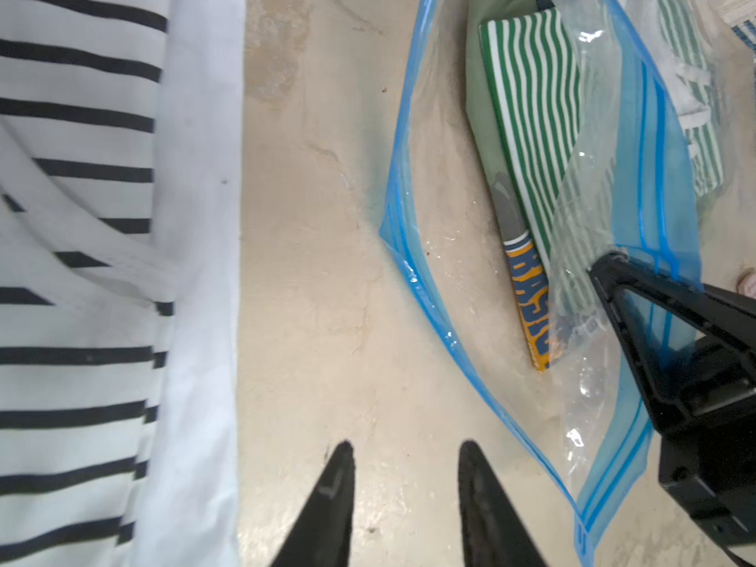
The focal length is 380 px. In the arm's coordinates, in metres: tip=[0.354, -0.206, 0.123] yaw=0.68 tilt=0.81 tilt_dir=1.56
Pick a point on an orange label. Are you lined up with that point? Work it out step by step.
Orange label: pixel (530, 313)
Going straight down, the gripper lands at: (288, 380)
Offset right in the picture ≈ 0.157 m
Offset up in the picture ≈ 0.026 m
Picture right, in the arm's axes = (cos(yaw), sin(yaw)) = (cos(0.68), sin(0.68)) = (0.778, 0.629)
Picture up, in the arm's axes = (-sin(yaw), cos(yaw)) = (-0.629, 0.778)
Move = offset right × picture right + offset up × picture up = 0.157 × (0.778, 0.629) + 0.026 × (-0.629, 0.778) = (0.106, 0.119) m
Target = tip + move = (0.354, -0.206) + (0.106, 0.119) = (0.460, -0.087) m
Distance to move = √(0.106² + 0.119²) = 0.159 m
Lined up (within 0.02 m)? 0.159 ≥ 0.02, so no
